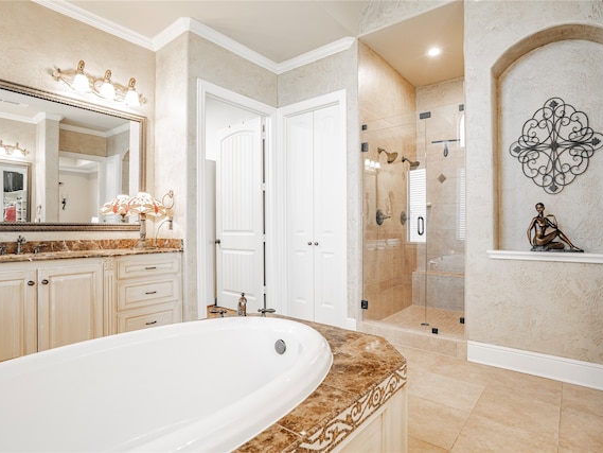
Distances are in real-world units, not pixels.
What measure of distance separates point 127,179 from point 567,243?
364 cm

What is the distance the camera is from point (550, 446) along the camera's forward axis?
1581 millimetres

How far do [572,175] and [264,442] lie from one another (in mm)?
2775

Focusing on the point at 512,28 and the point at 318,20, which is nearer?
the point at 512,28

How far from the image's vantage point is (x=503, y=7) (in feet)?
8.13

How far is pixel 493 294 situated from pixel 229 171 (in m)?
3.15

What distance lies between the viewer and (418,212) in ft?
10.5

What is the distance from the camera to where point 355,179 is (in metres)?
3.27

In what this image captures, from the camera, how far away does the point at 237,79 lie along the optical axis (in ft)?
11.3

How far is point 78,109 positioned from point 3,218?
40.6 inches

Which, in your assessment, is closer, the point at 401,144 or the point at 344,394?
the point at 344,394

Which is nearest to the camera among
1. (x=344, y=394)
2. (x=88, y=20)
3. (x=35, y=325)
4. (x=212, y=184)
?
(x=344, y=394)

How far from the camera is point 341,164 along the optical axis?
3391 millimetres

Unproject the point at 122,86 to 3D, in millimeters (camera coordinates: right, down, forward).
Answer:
(-1604, -1258, 3174)

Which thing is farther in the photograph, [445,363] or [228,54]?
[228,54]

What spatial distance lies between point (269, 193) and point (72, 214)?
70.3 inches

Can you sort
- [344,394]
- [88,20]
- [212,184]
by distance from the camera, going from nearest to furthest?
[344,394], [88,20], [212,184]

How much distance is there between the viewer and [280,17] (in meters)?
3.02

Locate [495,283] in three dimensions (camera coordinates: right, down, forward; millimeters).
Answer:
(1451, 427, 2512)

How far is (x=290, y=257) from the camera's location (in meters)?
3.80

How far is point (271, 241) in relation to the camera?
3.79 meters

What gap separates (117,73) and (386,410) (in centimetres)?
340

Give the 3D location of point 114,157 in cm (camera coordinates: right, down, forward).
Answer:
(-168, -62, 319)
